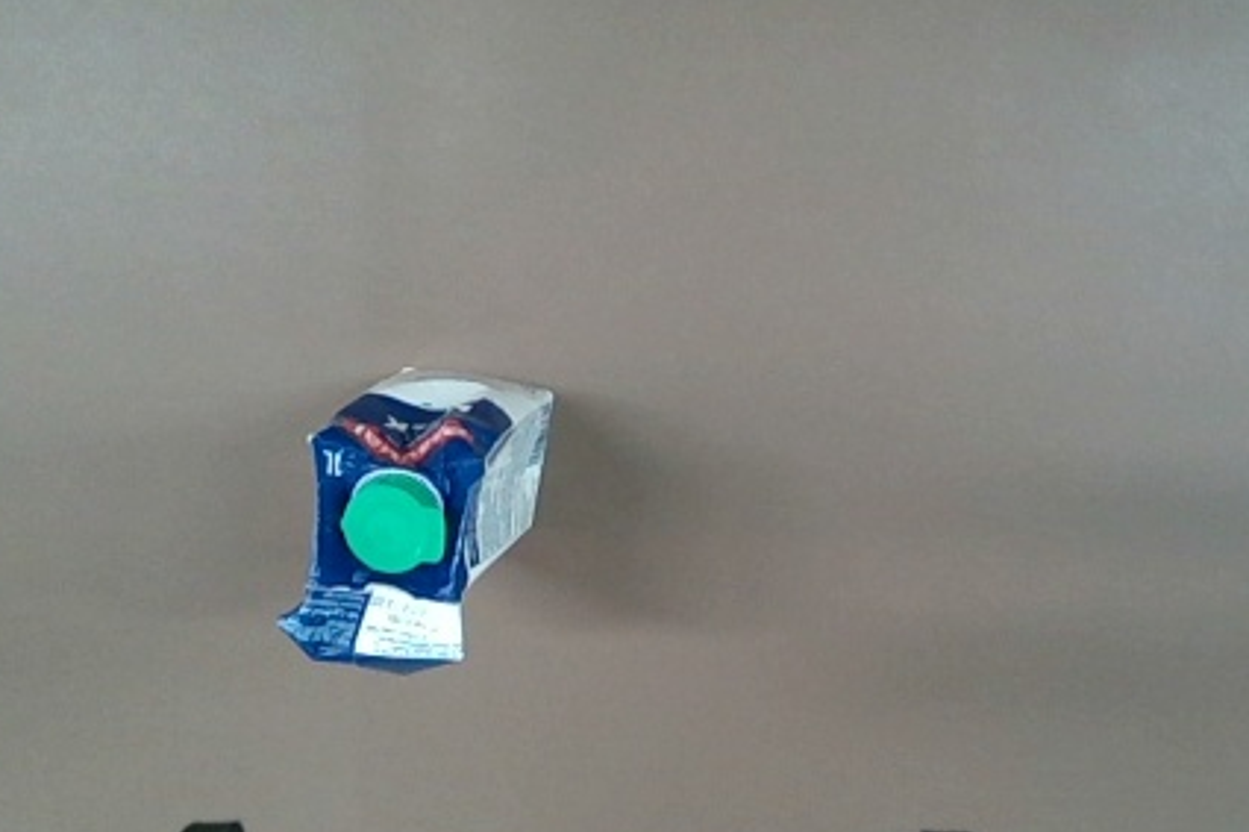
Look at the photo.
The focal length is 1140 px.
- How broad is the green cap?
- roughly 35 mm
